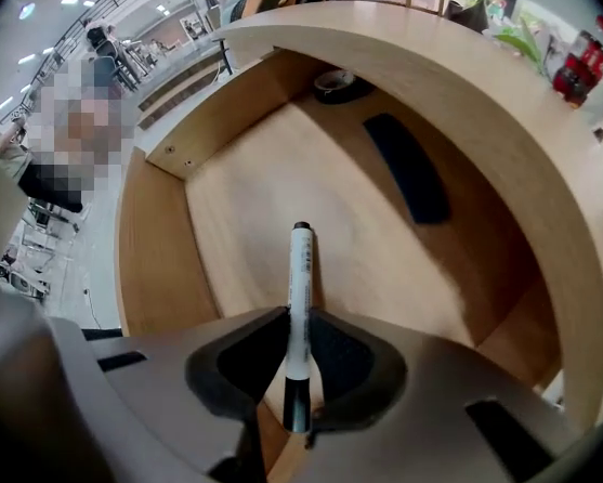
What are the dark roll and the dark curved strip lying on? The wooden bottom of an open drawer.
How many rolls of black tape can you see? There is one roll of black tape.
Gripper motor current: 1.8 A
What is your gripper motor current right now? My gripper motor current is 1.8 A.
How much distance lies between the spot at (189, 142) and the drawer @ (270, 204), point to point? My estimate is 13.7 centimeters.
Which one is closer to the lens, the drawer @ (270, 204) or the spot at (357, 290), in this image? Looks like the spot at (357, 290).
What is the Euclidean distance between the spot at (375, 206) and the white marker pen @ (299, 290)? Roughly 9.1 centimeters in a straight line.
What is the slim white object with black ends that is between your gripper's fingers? It is a marker pen.
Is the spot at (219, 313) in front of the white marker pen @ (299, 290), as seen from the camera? No
